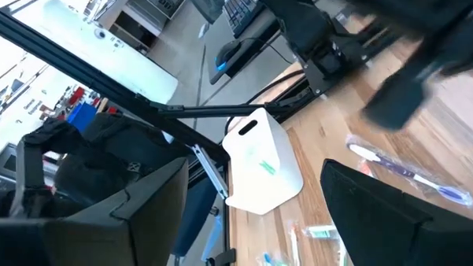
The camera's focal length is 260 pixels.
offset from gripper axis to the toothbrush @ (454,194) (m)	0.25 to the right, 0.13 down
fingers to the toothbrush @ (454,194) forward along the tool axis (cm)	16
